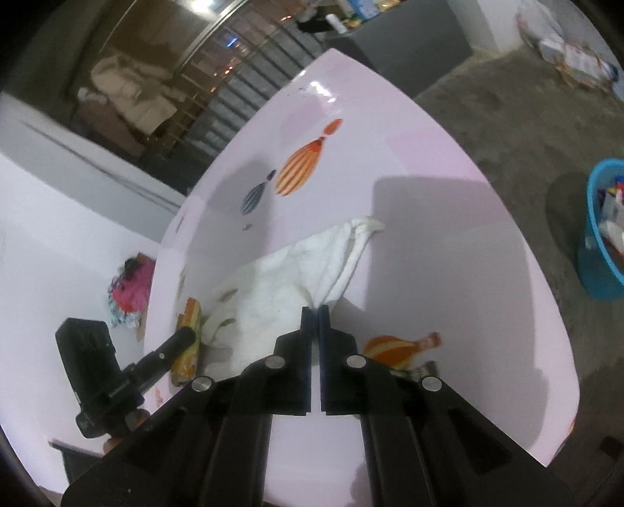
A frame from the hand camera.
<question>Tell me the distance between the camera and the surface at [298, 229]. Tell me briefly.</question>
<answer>Approximately 0.19 m.</answer>
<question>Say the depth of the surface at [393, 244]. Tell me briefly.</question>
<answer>Estimated at 0.13 m.</answer>
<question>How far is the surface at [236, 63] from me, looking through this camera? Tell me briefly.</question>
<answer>Close to 1.48 m.</answer>
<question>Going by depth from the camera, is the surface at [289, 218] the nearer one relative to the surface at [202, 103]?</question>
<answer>yes</answer>
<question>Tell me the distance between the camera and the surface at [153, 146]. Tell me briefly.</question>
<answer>Looks like 1.51 m.</answer>
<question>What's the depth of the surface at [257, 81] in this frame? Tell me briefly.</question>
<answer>Estimated at 1.67 m.</answer>
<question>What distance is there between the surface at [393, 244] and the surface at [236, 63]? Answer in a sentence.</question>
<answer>That's roughly 2.32 m.</answer>
